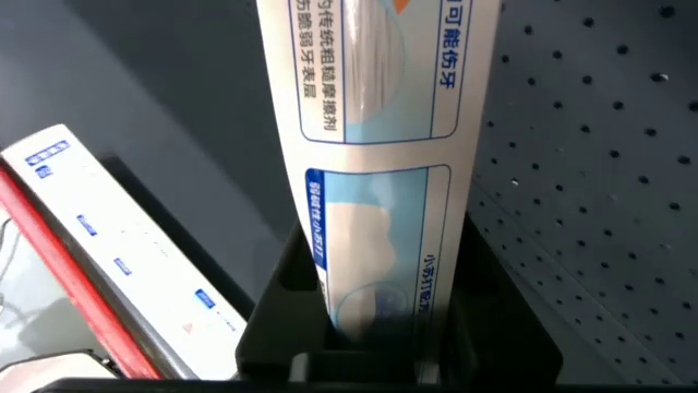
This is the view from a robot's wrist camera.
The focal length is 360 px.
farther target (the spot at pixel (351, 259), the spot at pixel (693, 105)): the spot at pixel (693, 105)
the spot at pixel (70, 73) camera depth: 33.9 cm
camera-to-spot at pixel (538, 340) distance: 6.7 cm
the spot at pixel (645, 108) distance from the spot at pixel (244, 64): 36.3 cm
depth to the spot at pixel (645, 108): 22.9 cm
